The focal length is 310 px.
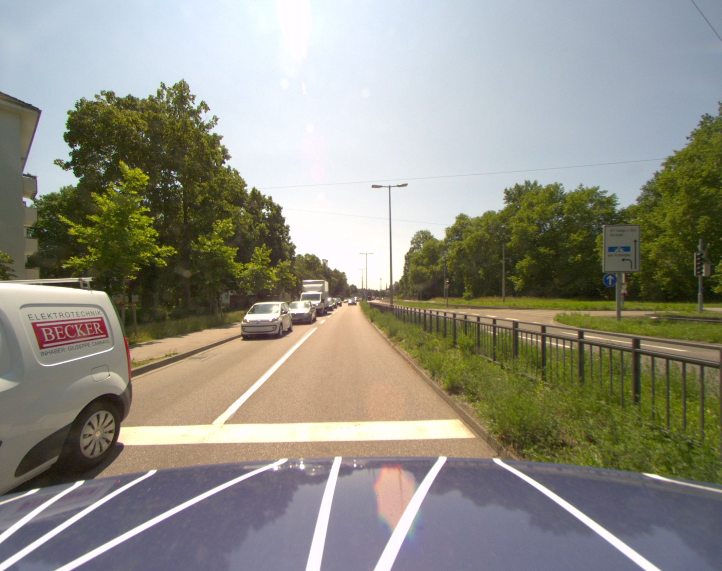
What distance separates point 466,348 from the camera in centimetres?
697

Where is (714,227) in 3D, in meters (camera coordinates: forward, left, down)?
(38.50, -39.52, -6.39)

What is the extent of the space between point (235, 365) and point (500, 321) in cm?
1760

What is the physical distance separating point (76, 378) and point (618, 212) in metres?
78.9

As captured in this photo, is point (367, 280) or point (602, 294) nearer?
point (367, 280)

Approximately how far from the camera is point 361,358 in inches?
332

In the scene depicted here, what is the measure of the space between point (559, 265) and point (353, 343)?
203ft

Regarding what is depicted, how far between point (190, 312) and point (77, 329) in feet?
70.6

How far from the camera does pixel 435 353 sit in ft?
25.7

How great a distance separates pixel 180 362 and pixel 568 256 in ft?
222

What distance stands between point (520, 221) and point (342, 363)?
236ft

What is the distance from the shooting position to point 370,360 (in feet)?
26.6

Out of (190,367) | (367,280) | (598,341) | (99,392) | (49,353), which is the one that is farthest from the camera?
(367,280)

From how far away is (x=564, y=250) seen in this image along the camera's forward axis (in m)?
59.8

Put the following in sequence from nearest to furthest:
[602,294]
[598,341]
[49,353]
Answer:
[49,353] → [598,341] → [602,294]

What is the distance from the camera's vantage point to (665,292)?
1667 inches

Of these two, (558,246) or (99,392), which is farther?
(558,246)

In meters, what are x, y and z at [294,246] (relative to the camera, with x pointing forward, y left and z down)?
(50.35, 11.22, -6.21)

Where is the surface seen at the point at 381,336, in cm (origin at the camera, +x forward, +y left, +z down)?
(1230, -74, 205)

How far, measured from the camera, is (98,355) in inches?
114

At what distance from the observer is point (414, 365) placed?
691 centimetres

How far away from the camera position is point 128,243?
968cm

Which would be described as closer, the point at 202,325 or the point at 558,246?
the point at 202,325
